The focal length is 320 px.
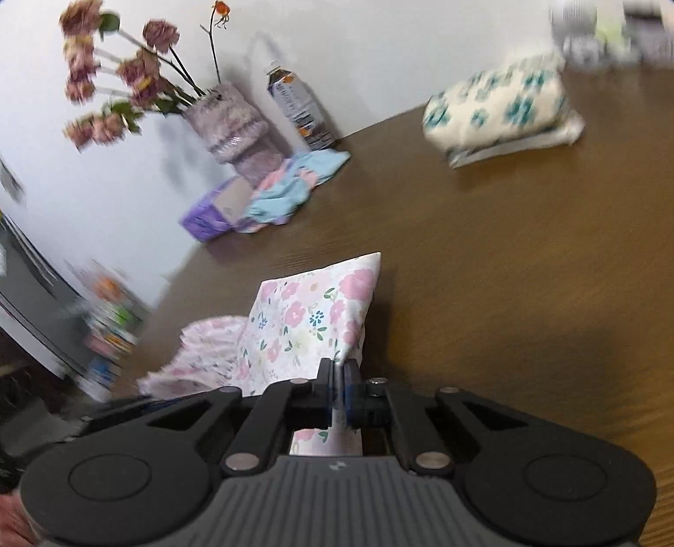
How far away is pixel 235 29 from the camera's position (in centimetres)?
50.9

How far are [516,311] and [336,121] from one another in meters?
0.58

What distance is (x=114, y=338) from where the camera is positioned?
5.390 feet

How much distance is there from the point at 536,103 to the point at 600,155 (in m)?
0.08

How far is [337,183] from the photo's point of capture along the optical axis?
454mm

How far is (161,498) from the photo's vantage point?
0.04m

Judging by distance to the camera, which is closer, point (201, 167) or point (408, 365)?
point (408, 365)

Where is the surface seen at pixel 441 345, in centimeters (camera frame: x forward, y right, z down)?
(18.3, 6.2, 4.2)

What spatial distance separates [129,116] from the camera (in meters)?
0.51

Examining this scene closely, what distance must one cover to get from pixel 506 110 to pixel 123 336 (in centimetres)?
205.4

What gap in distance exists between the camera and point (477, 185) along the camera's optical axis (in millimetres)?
273

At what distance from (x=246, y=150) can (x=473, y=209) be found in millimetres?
513

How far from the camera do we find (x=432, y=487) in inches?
1.77

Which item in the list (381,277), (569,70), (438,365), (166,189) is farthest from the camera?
(166,189)

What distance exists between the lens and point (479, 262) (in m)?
0.21

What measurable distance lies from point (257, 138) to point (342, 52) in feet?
0.79

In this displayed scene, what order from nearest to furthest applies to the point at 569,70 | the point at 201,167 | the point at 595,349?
the point at 595,349 → the point at 569,70 → the point at 201,167

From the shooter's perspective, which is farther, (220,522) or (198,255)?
(198,255)

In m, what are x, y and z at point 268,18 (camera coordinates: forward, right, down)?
(0.482, -0.133, -0.499)

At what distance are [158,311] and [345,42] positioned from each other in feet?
1.99

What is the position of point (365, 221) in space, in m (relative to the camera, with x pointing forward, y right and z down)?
(0.334, 0.030, -0.054)

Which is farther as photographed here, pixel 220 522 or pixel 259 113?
pixel 259 113

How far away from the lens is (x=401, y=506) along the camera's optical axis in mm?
41
